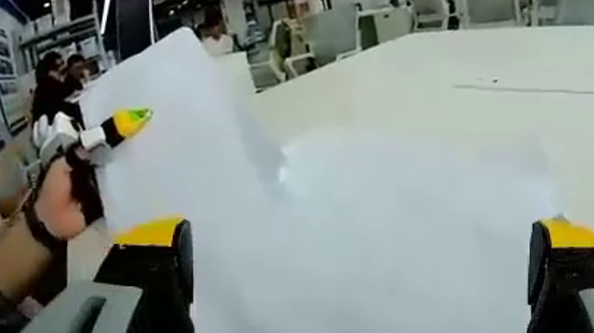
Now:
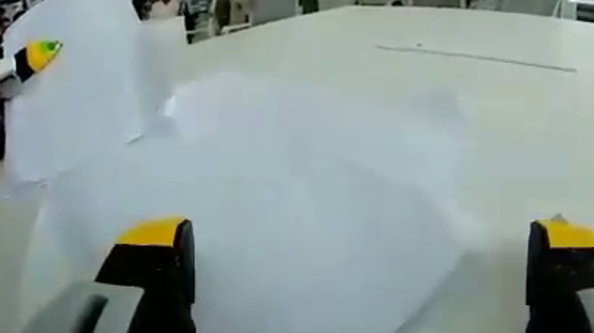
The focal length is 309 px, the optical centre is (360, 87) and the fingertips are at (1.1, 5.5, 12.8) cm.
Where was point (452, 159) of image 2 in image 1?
[540, 199]
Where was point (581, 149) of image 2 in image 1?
out of view
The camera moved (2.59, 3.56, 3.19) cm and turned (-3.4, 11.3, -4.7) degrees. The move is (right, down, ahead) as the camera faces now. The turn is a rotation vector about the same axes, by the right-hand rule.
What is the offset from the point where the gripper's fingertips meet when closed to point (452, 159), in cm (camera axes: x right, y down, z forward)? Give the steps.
Match in image 1: (540, 199)
Lens distortion: too large to triangulate
Estimated depth ≈ 18.7 cm
Right of the camera ≈ 5.9 cm
Down from the camera ≈ 4.7 cm
Offset = (right, down, depth) − fingertips = (5.9, 4.7, 18.7) − (1.1, 5.5, 12.8) = (4.8, -0.8, 5.9) cm
Would closing now pinch that exact spot? no
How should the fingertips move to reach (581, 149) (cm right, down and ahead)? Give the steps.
Match in image 1: out of view, so can't triangulate
Estimated depth ≈ 17.6 cm
Right of the camera ≈ 15.8 cm
Down from the camera ≈ 4.5 cm
Offset = (right, down, depth) − fingertips = (15.8, 4.5, 17.6) − (1.1, 5.5, 12.8) = (14.7, -1.0, 4.8) cm
Would closing now pinch that exact spot? no
